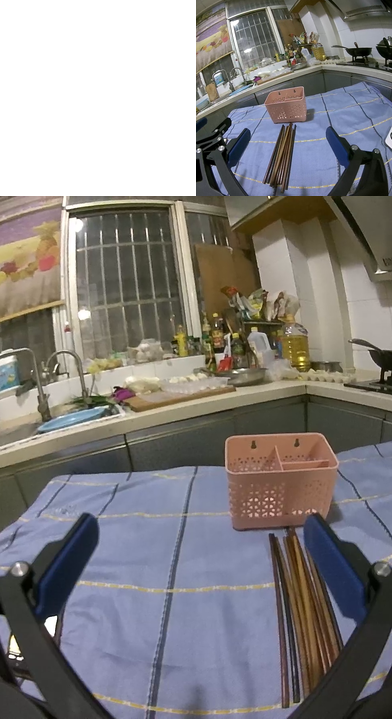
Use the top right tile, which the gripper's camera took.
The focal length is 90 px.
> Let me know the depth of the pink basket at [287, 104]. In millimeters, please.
346 mm
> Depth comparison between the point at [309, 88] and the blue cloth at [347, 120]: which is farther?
the point at [309, 88]
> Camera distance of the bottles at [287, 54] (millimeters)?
1286 mm
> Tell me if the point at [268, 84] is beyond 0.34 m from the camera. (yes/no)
yes
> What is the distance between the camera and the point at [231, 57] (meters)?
1.062 m
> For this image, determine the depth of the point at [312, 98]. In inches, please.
21.6 in
